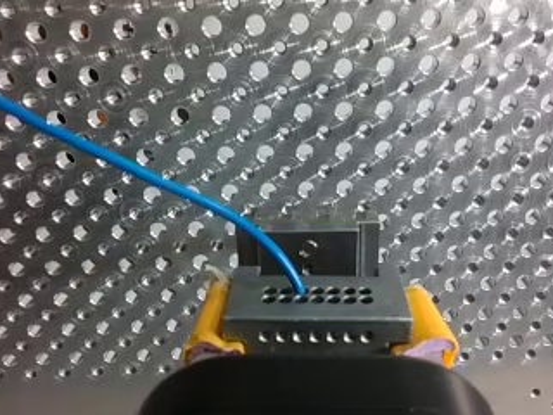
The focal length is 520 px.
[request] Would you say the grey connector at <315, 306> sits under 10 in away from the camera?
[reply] yep
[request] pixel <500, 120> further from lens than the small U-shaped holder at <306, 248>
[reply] yep
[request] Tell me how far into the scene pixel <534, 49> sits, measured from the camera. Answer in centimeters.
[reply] 23.8 cm
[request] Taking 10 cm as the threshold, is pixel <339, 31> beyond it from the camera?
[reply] yep
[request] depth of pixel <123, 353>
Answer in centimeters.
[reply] 31.2 cm
